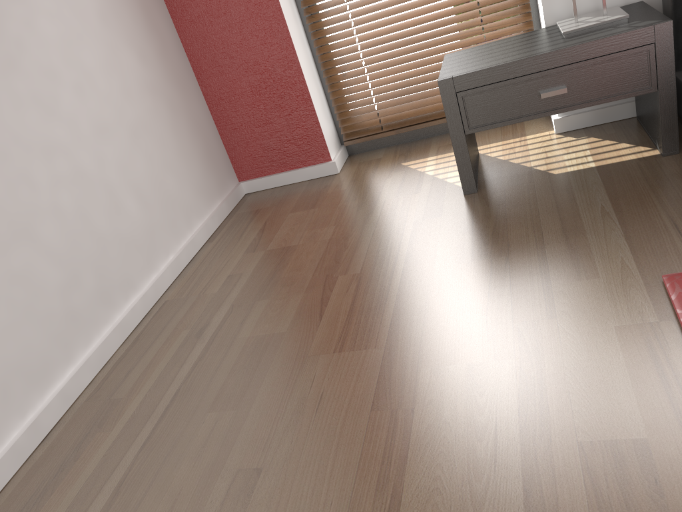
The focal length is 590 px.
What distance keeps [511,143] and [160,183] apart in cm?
143

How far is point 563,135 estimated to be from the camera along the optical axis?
235cm

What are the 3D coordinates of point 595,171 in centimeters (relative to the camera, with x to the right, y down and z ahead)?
(85, -28, 199)

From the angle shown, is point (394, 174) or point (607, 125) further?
point (394, 174)

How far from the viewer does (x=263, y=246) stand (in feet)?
7.54

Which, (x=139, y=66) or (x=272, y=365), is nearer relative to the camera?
(x=272, y=365)

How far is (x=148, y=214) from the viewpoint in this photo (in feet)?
7.28

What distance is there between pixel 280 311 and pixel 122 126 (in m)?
0.95

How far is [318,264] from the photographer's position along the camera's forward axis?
2016 mm

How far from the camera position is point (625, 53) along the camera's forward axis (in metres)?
1.80

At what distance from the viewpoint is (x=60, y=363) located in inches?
67.7

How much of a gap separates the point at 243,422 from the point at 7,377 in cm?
66

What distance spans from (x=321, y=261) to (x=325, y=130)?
0.94m

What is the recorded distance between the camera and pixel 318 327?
167 cm

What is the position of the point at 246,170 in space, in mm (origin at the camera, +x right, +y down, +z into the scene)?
(-462, -419, 2895)

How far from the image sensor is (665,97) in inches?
72.3

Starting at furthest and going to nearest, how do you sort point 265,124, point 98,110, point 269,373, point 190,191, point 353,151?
point 353,151 > point 265,124 > point 190,191 > point 98,110 > point 269,373

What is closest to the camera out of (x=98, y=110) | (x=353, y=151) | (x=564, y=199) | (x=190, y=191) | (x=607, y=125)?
(x=564, y=199)

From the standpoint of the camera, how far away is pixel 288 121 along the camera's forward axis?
2.72 m

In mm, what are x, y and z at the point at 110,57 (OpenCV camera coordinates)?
(-842, -726, 2156)

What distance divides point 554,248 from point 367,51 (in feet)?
4.73

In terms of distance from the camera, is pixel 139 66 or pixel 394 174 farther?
pixel 394 174

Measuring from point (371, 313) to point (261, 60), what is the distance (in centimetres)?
146
